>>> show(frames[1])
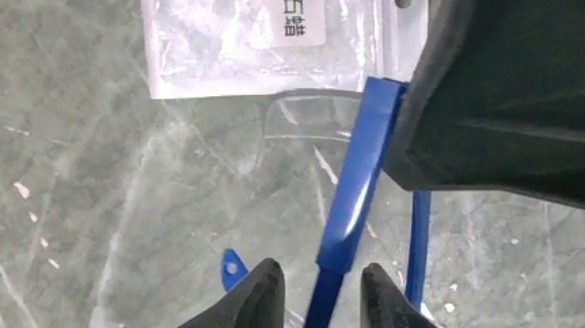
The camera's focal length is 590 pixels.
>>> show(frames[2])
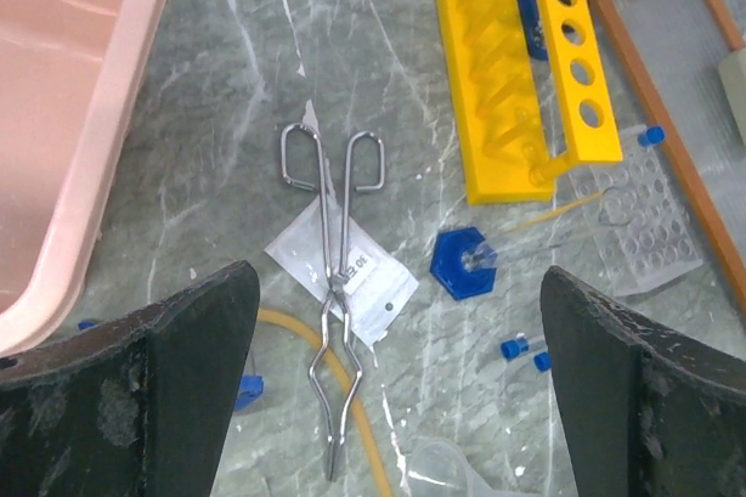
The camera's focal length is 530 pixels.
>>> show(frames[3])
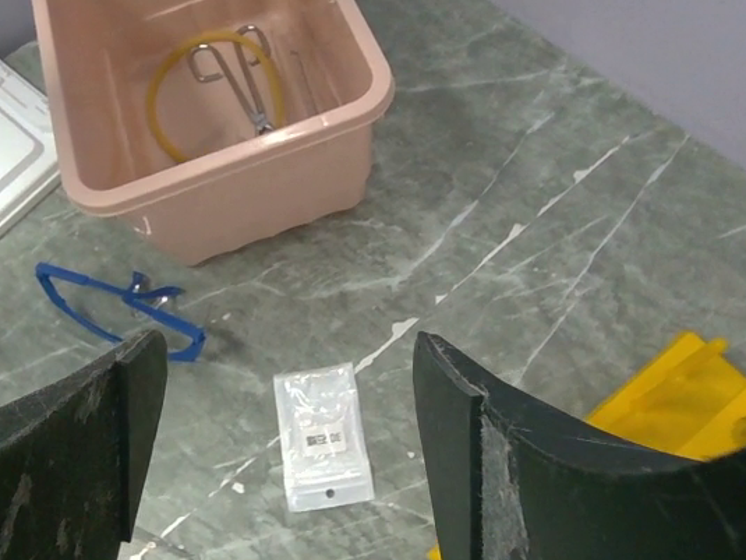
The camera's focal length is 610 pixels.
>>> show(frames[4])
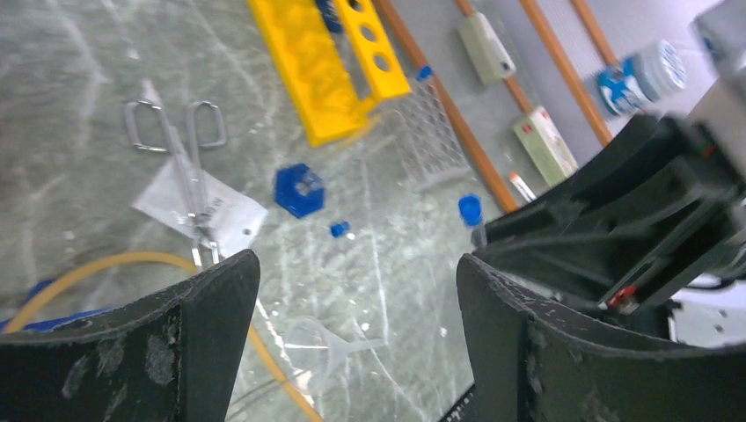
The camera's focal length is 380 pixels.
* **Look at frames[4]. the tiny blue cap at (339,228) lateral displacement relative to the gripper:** 29 mm left
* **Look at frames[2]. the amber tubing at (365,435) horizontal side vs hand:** left
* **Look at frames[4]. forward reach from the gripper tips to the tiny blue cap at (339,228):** 152 mm
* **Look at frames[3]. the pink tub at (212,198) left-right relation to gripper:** left
